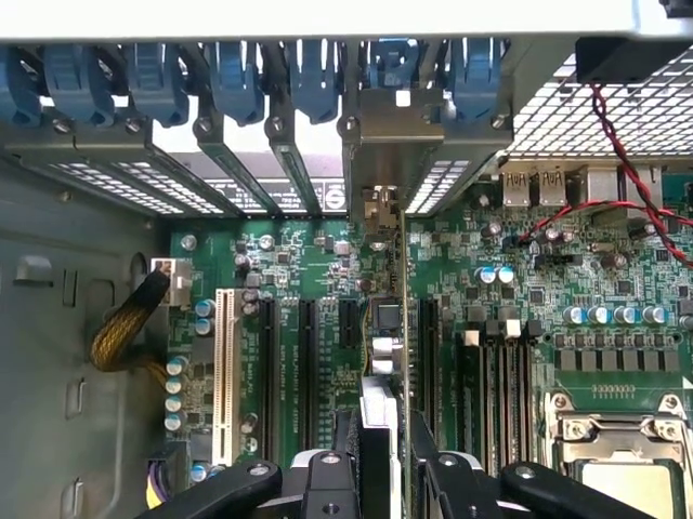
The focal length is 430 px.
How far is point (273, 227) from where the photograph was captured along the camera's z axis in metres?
0.227

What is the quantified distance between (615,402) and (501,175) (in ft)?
0.427

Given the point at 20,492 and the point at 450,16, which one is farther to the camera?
the point at 20,492

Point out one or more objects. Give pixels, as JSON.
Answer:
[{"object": "gpu", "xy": [403, 303]}]

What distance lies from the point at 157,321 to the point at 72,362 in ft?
0.186

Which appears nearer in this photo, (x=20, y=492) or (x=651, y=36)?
(x=651, y=36)

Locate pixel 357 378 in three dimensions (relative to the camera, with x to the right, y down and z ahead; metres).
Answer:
(0.006, 0.059, 0.220)

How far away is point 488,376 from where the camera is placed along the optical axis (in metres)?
0.211

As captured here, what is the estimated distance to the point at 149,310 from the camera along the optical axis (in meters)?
0.165

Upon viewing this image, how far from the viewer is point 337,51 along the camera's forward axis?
0.107m

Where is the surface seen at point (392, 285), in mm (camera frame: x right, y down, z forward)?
(24, 11, 215)

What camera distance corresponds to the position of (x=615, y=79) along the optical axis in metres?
0.098

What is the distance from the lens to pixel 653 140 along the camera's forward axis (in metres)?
0.169

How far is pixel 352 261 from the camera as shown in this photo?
225 millimetres

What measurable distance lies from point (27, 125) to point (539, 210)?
218mm

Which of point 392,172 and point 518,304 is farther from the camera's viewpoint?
point 518,304

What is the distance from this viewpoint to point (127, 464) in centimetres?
19.5

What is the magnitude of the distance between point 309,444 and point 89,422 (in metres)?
0.100
